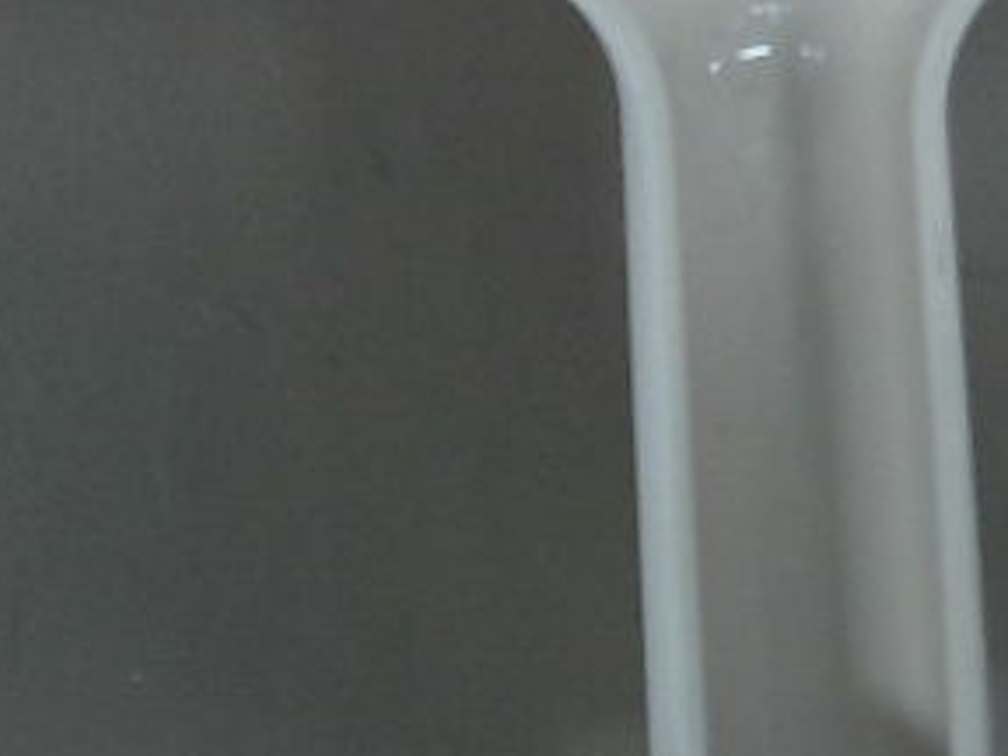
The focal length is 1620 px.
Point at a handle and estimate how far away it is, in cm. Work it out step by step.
Pixel: (799, 383)
Opposite edges: (644, 550), (973, 545)
Apparent size = sqrt((973 - 644)^2 + (550 - 545)^2) = 329 px
Physical size: about 2.9 cm
Depth = focal length * physical size / apparent size = 1620 * 2.9 / 329 = 14.3 cm
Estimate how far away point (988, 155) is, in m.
0.220
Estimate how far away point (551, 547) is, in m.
0.221
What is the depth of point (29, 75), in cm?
21.3
